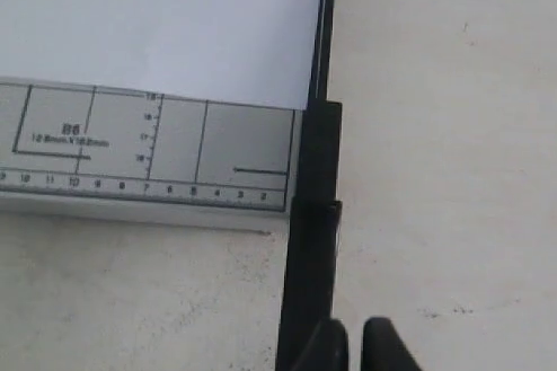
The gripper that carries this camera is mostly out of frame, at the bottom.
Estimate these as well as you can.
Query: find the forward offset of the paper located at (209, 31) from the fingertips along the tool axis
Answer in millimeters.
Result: 183 mm
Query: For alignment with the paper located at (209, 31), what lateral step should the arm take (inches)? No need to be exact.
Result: left 3 in
